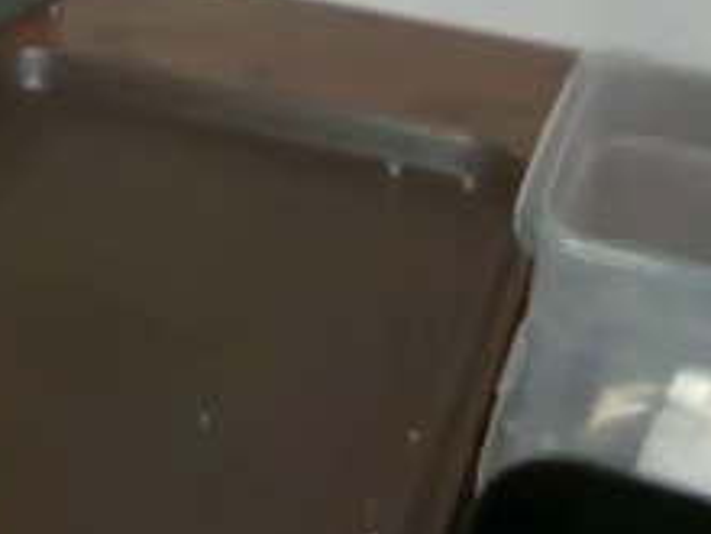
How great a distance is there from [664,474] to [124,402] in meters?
0.172

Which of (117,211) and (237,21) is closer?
(117,211)

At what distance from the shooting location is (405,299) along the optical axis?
403mm

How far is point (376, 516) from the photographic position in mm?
318

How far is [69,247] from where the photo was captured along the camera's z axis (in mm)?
423

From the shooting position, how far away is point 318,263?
16.57 inches

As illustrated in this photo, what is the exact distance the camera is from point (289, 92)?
54.1 centimetres

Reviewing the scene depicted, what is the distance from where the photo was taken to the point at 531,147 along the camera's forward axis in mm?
508

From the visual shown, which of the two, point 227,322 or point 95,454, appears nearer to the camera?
point 95,454

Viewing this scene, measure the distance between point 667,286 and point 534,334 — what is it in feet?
0.415

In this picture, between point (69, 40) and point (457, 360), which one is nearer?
point (457, 360)

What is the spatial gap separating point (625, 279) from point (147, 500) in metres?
0.155

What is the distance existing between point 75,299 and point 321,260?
0.303ft

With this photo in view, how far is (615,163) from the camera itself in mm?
373

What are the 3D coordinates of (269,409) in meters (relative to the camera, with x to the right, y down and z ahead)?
(-0.026, 0.045, 0.354)

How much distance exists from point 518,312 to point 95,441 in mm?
160

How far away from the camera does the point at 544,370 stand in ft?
1.048

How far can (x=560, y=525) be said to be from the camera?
0.958 feet

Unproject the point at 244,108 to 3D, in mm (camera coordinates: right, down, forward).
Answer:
(-53, -77, 512)

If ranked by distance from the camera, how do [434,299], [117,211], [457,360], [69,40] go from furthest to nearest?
[69,40] > [117,211] > [434,299] > [457,360]

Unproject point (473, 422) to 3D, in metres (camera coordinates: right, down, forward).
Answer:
(0.039, 0.050, 0.347)

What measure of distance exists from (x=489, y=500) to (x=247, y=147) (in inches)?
10.02

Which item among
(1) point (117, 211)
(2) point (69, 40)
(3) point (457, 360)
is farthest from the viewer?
(2) point (69, 40)
